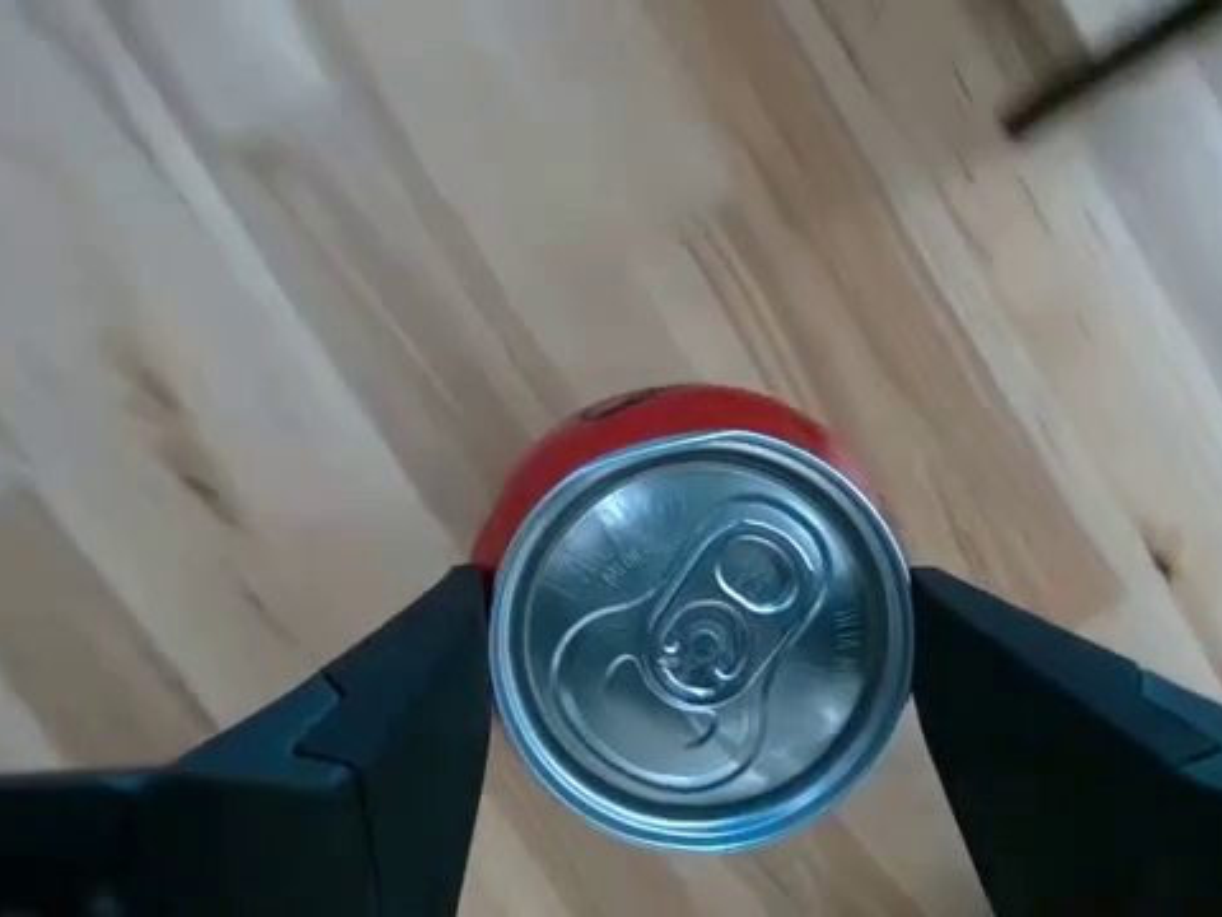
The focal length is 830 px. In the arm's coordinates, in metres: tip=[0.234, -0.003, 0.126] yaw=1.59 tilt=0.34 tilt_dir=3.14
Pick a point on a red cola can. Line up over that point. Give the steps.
Red cola can: at (703, 638)
Going straight down, the gripper lands at: (724, 606)
Offset right in the image ≈ -0.003 m
Offset up in the image ≈ -0.003 m
Image right, in the arm's axes = (cos(yaw), sin(yaw)) = (cos(1.59), sin(1.59)) = (-0.019, 1.000)
Image up, in the arm's axes = (-sin(yaw), cos(yaw)) = (-1.000, -0.019)
Move = offset right × image right + offset up × image up = -0.003 × (-0.019, 1.000) + (-0.003) × (-1.000, -0.019) = (0.003, -0.003) m
Goal = tip + move = (0.234, -0.003) + (0.003, -0.003) = (0.237, -0.006) m
Distance to move = √(0.003² + (-0.003)²) = 0.004 m
Already lined up (within 0.02 m)? 0.004 < 0.02, so yes
